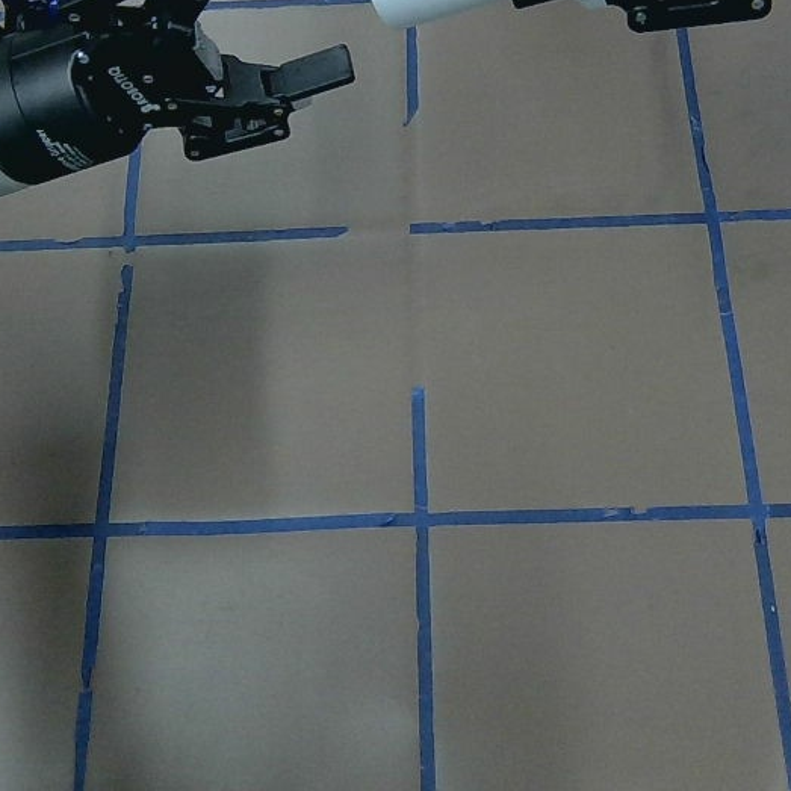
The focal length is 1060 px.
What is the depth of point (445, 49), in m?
0.956
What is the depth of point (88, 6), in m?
0.464
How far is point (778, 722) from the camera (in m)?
0.716
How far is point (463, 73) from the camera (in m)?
0.944
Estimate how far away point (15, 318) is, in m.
0.870
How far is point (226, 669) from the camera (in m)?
0.748
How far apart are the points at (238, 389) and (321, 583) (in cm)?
16.3
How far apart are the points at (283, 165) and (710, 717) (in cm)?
53.6
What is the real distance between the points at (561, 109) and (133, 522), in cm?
49.2
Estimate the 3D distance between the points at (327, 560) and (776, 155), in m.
0.500
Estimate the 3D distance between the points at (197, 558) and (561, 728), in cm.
28.3
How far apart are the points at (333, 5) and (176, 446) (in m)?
0.430
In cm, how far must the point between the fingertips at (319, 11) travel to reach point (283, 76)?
5.7
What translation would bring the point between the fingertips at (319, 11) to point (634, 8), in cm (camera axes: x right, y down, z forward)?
13.9, 1.3, -6.3
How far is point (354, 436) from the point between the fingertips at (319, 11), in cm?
39.7
